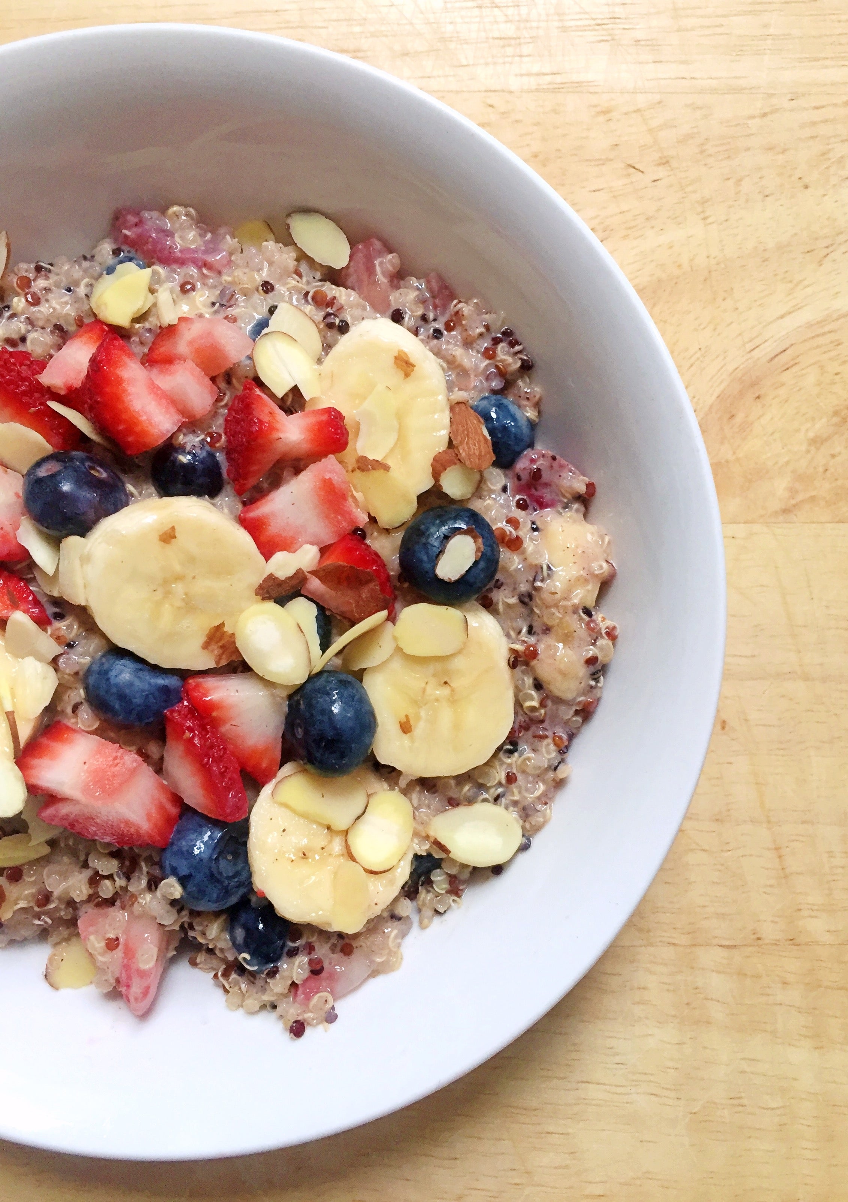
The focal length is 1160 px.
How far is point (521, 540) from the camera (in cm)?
19.7
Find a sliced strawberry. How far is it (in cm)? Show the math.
Pixel: (99, 789)
Edge pixels: (24, 748), (172, 829)
Apparent span = √((172 - 24)² + (829 - 748)²) = 169 px
Physical span ≈ 2.7 cm
Depth = focal length · physical span / apparent span = 1160 · 2.7 / 169 = 18.5 cm
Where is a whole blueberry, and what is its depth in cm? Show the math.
Pixel: (331, 723)
Edge pixels: (326, 672), (336, 775)
Apparent span = √((336 - 326)² + (775 - 672)²) = 103 px
Physical span ≈ 1.7 cm
Depth = focal length · physical span / apparent span = 1160 · 1.7 / 103 = 19.1 cm
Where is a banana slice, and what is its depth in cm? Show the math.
Pixel: (388, 402)
Edge pixels: (360, 322), (417, 493)
Apparent span = √((417 - 360)² + (493 - 322)²) = 180 px
Physical span ≈ 3.0 cm
Depth = focal length · physical span / apparent span = 1160 · 3.0 / 180 = 19.3 cm
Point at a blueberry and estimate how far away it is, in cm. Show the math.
Pixel: (72, 492)
Edge pixels: (24, 493), (126, 491)
Apparent span = √((126 - 24)² + (493 - 491)²) = 102 px
Physical span ≈ 1.6 cm
Depth = focal length · physical span / apparent span = 1160 · 1.6 / 102 = 18.2 cm
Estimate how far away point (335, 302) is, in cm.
20.2
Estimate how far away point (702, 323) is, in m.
0.218
